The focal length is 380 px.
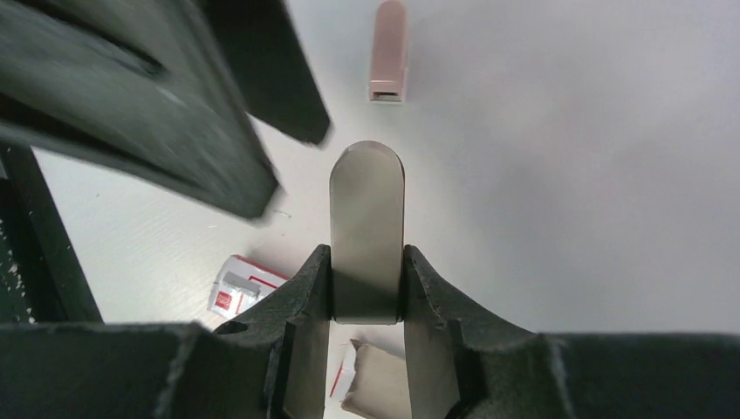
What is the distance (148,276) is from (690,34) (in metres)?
0.428

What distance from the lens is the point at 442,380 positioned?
0.061 meters

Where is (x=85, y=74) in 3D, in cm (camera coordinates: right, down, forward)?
(-5.7, -2.7, 7.3)

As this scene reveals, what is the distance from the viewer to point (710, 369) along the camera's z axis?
32 mm

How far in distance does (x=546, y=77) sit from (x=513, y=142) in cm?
5.9

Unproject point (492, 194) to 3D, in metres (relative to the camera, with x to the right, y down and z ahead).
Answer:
(0.080, -0.011, 0.253)

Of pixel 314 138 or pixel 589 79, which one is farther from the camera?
pixel 589 79

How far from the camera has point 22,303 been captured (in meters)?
0.262

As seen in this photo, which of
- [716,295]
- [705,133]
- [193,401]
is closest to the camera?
[193,401]

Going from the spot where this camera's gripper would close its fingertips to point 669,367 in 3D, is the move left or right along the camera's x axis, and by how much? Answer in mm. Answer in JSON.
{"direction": "right", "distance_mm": 28}

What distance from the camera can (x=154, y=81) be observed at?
0.074 m

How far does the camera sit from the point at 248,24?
0.489 ft

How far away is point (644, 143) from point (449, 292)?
0.776ft

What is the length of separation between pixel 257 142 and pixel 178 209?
224 millimetres

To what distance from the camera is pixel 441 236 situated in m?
0.249

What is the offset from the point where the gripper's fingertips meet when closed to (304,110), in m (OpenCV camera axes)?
(-0.028, -0.060, 0.012)

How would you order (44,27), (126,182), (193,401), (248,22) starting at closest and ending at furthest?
(193,401)
(44,27)
(248,22)
(126,182)

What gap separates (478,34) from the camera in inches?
11.43

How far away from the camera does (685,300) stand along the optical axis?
0.223 metres

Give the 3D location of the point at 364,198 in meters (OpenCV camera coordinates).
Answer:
(-0.003, -0.003, 0.110)

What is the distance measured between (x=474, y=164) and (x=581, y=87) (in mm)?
99

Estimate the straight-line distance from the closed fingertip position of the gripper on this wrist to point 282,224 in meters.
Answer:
0.129

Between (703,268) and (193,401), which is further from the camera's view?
(703,268)

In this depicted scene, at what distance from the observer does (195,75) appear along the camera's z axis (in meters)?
0.073

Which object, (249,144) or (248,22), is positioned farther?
(248,22)

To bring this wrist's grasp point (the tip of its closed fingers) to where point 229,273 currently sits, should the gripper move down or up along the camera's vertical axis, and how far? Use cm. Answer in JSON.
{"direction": "down", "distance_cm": 2.3}
